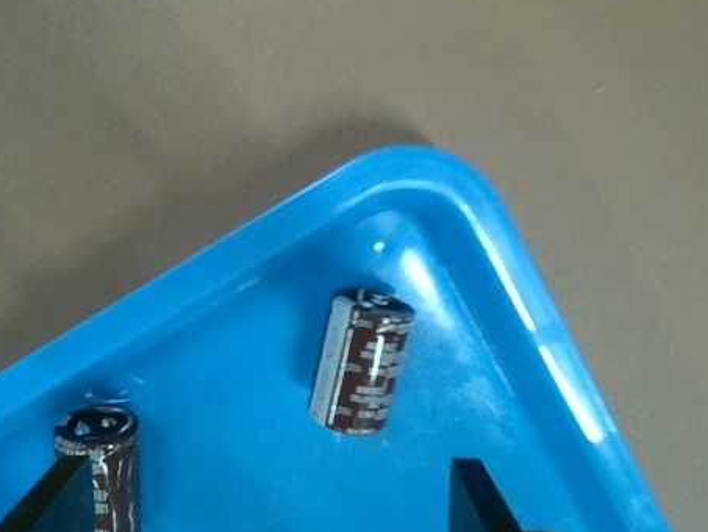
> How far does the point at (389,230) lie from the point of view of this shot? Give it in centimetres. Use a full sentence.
The range from the camera to the point at (389,230) is 22.4 centimetres.
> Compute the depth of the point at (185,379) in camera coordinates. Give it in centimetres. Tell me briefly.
The point at (185,379) is at a depth of 22.8 centimetres.
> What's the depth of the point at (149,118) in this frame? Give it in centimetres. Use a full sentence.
The z-distance from the camera to the point at (149,118) is 20.7 centimetres.
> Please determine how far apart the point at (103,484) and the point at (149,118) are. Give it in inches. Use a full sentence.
The Euclidean distance from the point at (103,484) to the point at (149,118) measures 5.1 inches.
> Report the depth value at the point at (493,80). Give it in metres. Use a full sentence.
The distance from the camera to the point at (493,80) is 0.219 metres.
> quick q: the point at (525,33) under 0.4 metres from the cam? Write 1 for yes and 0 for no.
1
